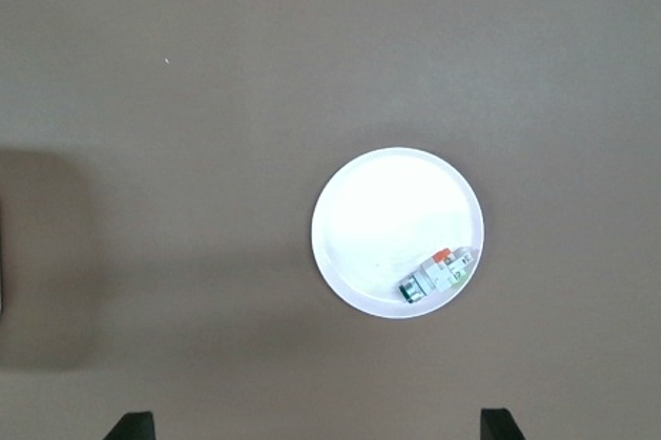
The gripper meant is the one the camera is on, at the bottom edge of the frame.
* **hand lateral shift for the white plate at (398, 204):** Right: 6.2 centimetres
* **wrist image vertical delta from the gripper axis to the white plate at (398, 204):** Up: 2.6 centimetres
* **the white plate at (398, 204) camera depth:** 60.2 centimetres
